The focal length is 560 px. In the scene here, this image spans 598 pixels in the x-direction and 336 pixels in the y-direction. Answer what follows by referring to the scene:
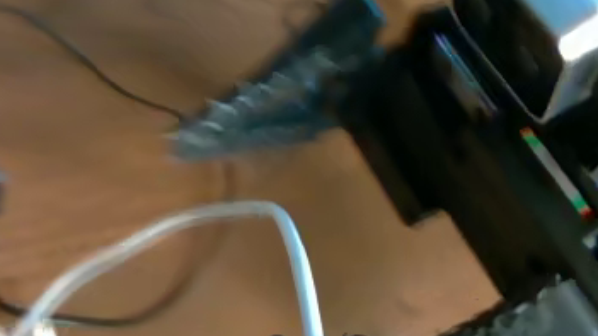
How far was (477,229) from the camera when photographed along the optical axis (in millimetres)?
185

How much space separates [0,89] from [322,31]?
414 millimetres

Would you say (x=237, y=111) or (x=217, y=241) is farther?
(x=217, y=241)

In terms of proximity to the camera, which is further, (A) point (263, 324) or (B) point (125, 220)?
(A) point (263, 324)

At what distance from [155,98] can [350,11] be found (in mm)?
449

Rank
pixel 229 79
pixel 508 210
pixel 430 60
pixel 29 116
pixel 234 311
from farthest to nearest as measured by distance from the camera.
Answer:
1. pixel 229 79
2. pixel 234 311
3. pixel 29 116
4. pixel 430 60
5. pixel 508 210

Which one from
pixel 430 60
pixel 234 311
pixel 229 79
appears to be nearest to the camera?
pixel 430 60

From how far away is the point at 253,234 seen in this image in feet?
1.959

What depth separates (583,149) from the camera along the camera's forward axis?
0.543 ft

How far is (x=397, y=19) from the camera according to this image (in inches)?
39.19

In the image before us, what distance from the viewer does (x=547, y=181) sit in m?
0.158

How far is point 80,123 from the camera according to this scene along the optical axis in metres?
0.525

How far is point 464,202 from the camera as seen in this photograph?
0.187 meters

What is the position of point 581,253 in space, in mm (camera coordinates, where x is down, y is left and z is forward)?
(23, -78, 148)

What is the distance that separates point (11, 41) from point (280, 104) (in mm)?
430

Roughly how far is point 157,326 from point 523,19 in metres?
0.444

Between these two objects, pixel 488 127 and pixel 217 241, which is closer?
pixel 488 127

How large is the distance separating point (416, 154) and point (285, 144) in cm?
4.9

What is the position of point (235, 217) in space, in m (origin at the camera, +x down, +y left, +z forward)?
(0.052, 0.067, 0.591)

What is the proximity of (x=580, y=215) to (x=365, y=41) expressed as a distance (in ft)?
0.274

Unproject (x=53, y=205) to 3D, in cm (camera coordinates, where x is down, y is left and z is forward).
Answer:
(3.2, 20.8, 47.7)

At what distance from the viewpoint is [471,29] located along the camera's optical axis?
15.3 centimetres

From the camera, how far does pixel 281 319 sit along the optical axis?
574 mm
